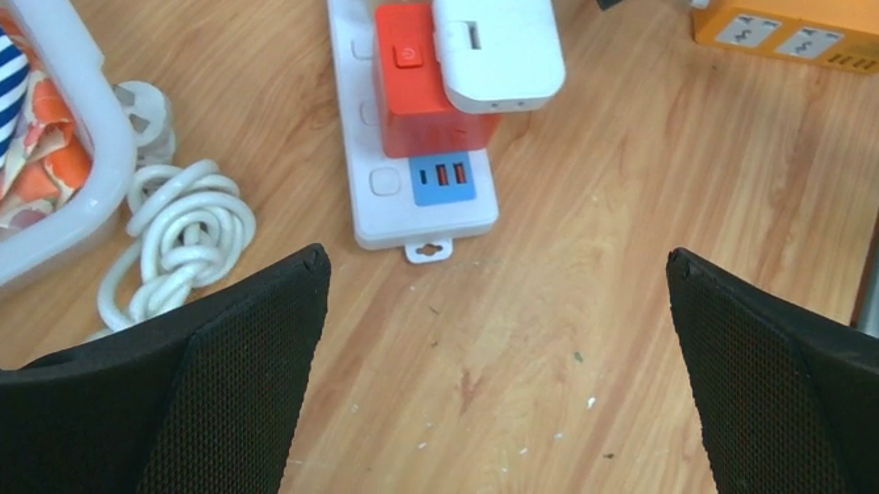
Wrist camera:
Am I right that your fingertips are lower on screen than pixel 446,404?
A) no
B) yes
A
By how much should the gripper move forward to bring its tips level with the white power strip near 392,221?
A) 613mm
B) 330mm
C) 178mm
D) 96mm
D
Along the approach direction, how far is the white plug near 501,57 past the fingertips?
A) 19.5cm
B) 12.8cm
B
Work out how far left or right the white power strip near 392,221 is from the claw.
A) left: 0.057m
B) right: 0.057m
A
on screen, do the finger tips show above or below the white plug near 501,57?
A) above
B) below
B
